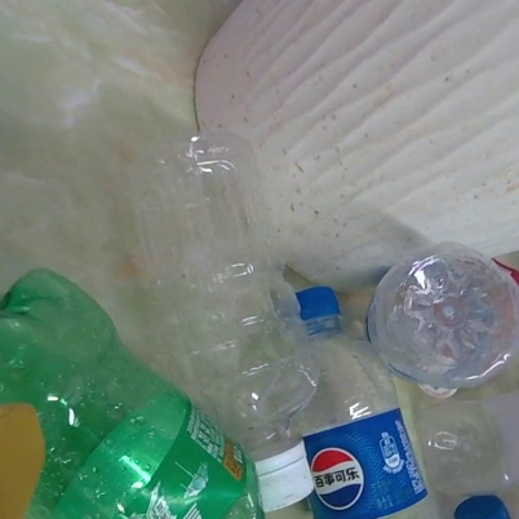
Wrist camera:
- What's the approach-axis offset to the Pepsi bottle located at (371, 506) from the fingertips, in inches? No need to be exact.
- 3 in.
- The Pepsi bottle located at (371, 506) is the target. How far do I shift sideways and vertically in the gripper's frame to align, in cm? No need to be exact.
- Right by 3 cm and down by 14 cm.
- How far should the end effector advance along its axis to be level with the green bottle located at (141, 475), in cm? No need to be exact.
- 3 cm.
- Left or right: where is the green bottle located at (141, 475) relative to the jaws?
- Left.
